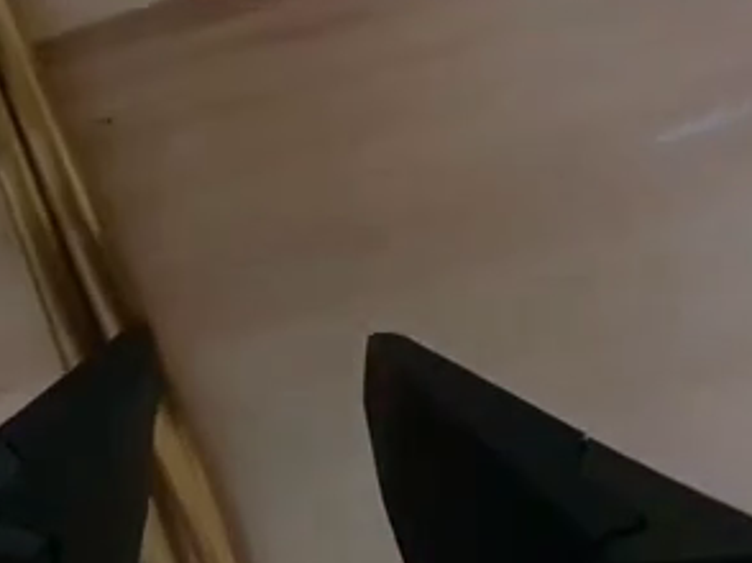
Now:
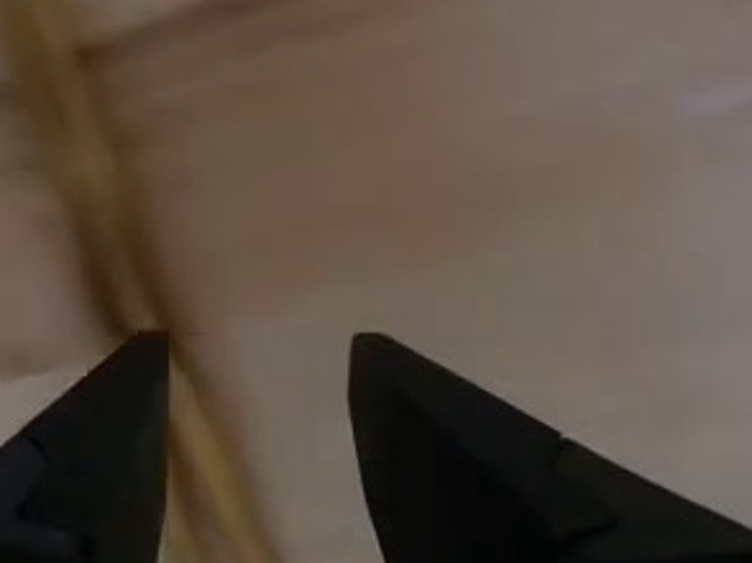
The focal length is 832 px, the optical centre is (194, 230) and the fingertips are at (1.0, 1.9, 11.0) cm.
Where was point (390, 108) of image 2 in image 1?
[368, 121]
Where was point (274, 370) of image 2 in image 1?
[248, 393]
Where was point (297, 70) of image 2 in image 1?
[270, 75]
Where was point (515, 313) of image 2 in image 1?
[500, 339]
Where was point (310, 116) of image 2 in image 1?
[284, 124]
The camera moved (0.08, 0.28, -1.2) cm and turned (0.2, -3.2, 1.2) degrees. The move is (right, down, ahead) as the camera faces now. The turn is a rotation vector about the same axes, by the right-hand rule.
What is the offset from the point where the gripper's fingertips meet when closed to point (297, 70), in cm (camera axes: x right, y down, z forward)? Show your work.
Match in image 1: (270, 75)
Lens distortion: small
Without the rotation = (270, 75) rotated by (-0.2, 3.2, -1.2) degrees = (314, 75)
Disparity in x = 314 - 297 = 17 px
Pixels from centre = 314 - 194 = 120 px
Depth = (focal length · move right - pixels from centre · move ahead) / disparity = (832 · 0.08 - 120 · (-1.2)) / 17 = (66.56 - (-144)) / 17 = 210.56 / 17 = 12.4 cm
Right of the camera = (x - centre x) · depth / focal length = (297 - 194) · 12.4 / 832 = 1.5 cm
Down from the camera = (y - centre y) · depth / focal length = (70 - 230) · 12.4 / 832 = -2.4 cm
Offset = (right, down, depth) - fingertips = (1.5, -2.4, 12.4) - (1.0, 1.9, 11.0) = (0.5, -4.3, 1.4) cm
Would the fingertips close on that exact spot? no
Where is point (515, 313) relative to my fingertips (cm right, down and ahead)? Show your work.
Match in image 1: (500, 339)
Lens distortion: small
Without the rotation = (500, 339) rotated by (-0.2, 3.2, -1.2) degrees = (556, 337)
Disparity in x = 556 - 515 = 41 px
Pixels from centre = 556 - 194 = 362 px
Depth = (focal length · move right - pixels from centre · move ahead) / disparity = (832 · 0.08 - 362 · (-1.2)) / 41 = (66.56 - (-434.4)) / 41 = 500.96 / 41 = 12.2 cm
Right of the camera = (x - centre x) · depth / focal length = (515 - 194) · 12.2 / 832 = 4.7 cm
Down from the camera = (y - centre y) · depth / focal length = (313 - 230) · 12.2 / 832 = 1.2 cm
Offset = (right, down, depth) - fingertips = (4.7, 1.2, 12.2) - (1.0, 1.9, 11.0) = (3.7, -0.7, 1.2) cm
Would the fingertips close on that exact spot? maybe
